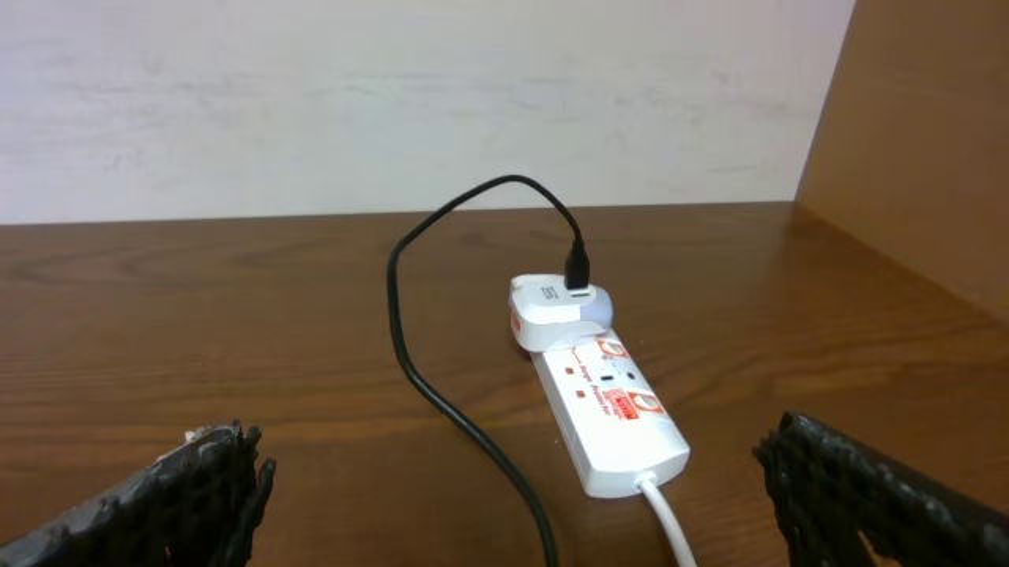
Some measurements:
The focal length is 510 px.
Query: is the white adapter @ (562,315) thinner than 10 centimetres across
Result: Yes.
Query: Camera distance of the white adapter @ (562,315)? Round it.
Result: 35 centimetres.
